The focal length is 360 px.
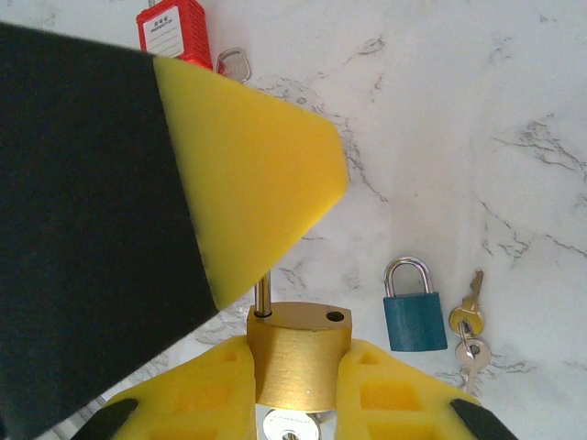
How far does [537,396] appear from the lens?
0.148m

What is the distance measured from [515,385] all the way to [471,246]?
0.200 feet

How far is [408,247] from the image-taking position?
17.1 cm

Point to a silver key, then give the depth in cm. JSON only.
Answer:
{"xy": [292, 427], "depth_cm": 9.9}

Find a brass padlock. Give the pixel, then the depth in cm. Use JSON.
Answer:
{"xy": [295, 357], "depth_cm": 8.3}

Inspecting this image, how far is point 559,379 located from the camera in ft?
0.477

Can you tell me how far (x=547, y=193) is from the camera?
149mm

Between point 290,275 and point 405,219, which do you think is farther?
point 290,275

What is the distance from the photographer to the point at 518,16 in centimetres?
15.6

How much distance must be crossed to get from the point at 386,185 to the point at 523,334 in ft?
0.285

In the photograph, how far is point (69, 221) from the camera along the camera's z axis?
0.044 metres

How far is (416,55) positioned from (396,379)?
15.6 cm

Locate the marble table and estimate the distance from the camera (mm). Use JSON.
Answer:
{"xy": [514, 110], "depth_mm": 155}

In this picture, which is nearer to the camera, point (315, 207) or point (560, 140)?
point (315, 207)

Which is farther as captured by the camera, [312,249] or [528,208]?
[312,249]

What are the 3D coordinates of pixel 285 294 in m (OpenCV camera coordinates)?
(-0.004, 0.039, 0.196)

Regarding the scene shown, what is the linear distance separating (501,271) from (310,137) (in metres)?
0.132

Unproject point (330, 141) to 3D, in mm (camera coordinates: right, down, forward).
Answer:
(7, -16, 69)

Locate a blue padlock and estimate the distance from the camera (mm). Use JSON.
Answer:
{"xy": [411, 316], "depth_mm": 159}

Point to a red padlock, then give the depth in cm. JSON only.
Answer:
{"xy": [174, 32], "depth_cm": 20.8}

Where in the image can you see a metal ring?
(234, 64)

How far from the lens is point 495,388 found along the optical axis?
0.506ft

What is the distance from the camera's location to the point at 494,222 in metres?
0.157
